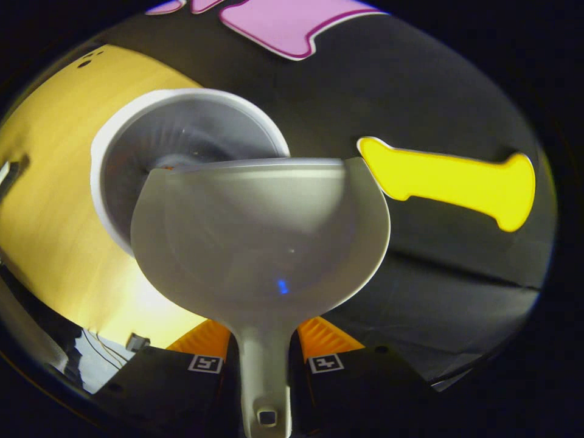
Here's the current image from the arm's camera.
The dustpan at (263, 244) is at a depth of 17.0 cm.
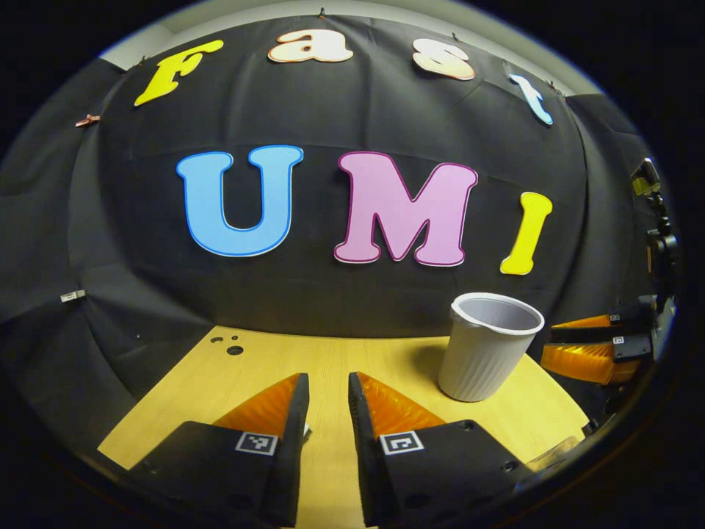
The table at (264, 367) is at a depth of 52.4 cm.
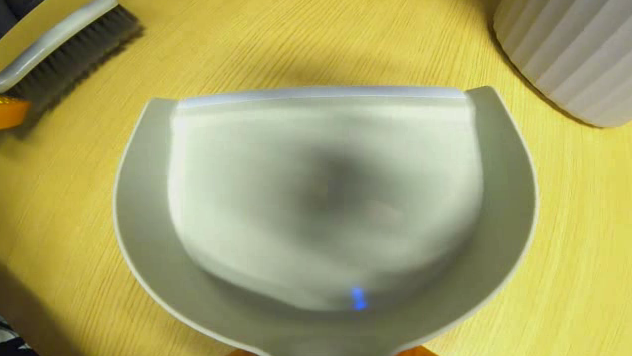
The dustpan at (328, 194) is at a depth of 16.8 cm.
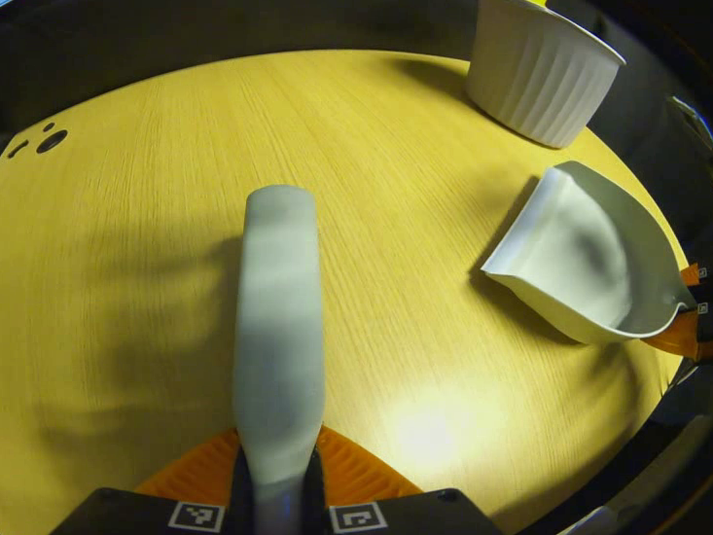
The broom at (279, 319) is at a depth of 10.5 cm.
